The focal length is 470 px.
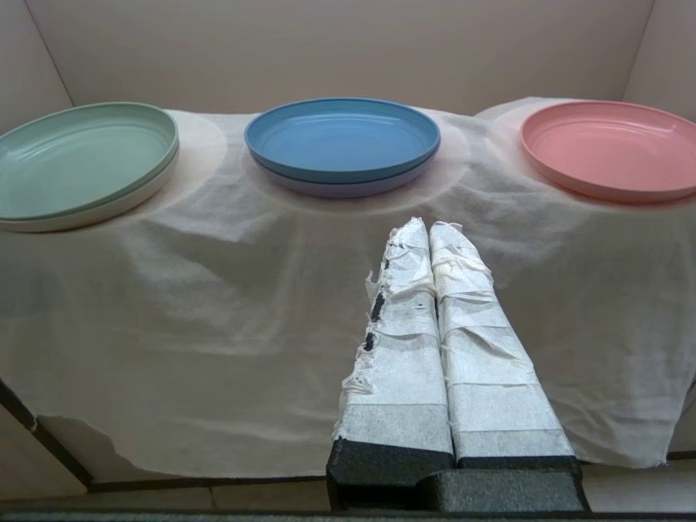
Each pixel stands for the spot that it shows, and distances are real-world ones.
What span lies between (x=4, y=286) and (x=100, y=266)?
9.4 cm

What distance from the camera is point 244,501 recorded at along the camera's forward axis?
73.9cm

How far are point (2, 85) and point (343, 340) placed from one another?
489 millimetres

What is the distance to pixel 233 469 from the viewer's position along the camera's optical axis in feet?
1.593

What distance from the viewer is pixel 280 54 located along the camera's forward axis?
0.648 meters

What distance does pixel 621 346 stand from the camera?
0.450 metres

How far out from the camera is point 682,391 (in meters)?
0.469

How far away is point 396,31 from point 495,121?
197 mm

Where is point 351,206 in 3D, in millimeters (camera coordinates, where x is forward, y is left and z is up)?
(423, -5, 48)

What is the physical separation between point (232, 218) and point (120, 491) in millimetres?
545

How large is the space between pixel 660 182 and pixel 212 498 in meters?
0.756

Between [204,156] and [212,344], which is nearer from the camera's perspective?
[212,344]

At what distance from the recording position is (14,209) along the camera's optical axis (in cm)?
43.4

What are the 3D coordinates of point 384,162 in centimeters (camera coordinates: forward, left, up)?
(46.1, -3.7, 9.6)

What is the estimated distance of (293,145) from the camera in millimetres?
491

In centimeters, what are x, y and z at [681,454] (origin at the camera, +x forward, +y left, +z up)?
(67.6, -51.4, -29.9)

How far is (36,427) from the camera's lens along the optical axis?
60.7 centimetres

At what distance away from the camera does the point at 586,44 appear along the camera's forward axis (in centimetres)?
62.9

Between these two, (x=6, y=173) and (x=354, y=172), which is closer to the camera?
(x=354, y=172)

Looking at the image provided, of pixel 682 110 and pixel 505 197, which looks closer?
pixel 505 197

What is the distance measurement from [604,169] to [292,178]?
12.14 inches
